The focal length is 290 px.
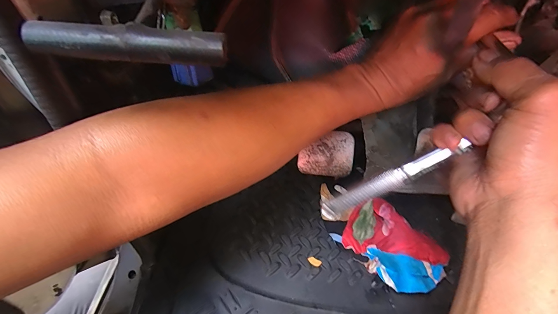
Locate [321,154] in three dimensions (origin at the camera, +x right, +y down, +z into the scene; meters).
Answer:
(0.045, -0.002, 0.304)

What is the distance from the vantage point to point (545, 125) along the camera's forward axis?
15.5 cm

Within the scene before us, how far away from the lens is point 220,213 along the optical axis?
15.05 inches

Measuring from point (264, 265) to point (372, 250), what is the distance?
138mm

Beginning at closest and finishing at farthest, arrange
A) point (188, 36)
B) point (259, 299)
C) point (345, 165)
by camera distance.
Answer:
point (188, 36)
point (345, 165)
point (259, 299)

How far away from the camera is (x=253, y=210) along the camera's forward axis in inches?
15.69

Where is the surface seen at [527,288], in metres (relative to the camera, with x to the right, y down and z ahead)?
(0.123, 0.065, 0.141)

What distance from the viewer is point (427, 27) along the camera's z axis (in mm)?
241

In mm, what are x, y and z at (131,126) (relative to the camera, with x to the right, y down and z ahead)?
(-89, -19, 173)

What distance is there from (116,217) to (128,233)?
15mm

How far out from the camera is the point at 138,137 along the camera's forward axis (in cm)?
17.1

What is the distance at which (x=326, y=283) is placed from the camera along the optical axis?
355 mm

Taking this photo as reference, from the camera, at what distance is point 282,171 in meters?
0.426

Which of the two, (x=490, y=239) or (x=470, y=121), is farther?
(x=470, y=121)

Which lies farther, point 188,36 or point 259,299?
point 259,299

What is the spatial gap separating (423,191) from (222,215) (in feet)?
0.834

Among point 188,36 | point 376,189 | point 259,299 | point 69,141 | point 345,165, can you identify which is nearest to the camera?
point 188,36

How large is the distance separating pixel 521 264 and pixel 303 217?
28.4 centimetres

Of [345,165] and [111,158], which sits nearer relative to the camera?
[111,158]

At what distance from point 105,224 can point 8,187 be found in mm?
46

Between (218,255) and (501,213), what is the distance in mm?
297

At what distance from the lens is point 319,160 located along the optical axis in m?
0.304

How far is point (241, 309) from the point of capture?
32.6 cm
